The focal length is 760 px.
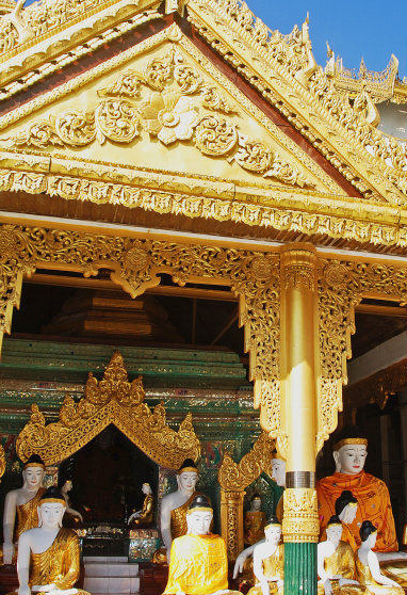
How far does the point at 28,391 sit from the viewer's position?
950 centimetres

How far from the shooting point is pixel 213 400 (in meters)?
9.97

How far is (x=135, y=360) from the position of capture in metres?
9.79

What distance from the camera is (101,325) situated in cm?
1029

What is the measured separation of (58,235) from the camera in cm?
685

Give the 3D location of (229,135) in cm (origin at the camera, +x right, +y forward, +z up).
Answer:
(24, 709, 153)

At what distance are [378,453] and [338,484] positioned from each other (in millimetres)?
5443

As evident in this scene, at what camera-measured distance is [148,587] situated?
8.73 metres

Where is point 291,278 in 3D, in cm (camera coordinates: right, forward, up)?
(83, 716, 18)

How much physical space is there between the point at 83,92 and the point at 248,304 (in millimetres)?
2491

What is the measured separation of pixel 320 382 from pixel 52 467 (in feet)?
12.7

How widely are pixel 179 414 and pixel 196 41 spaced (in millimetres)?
4790

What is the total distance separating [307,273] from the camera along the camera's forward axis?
7.16 metres

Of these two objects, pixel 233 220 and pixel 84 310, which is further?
pixel 84 310

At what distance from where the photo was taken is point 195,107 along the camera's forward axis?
7118 millimetres

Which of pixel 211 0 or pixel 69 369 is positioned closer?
pixel 211 0

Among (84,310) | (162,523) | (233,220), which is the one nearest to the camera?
(233,220)

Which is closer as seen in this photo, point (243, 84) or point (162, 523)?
point (243, 84)

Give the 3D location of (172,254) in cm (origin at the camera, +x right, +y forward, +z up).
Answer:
(-29, 710, 40)

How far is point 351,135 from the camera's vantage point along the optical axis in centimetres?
751

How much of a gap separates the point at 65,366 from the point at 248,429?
2469 millimetres

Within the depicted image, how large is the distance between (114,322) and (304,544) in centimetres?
458

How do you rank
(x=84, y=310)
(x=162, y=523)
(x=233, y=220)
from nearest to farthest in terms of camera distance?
(x=233, y=220)
(x=162, y=523)
(x=84, y=310)
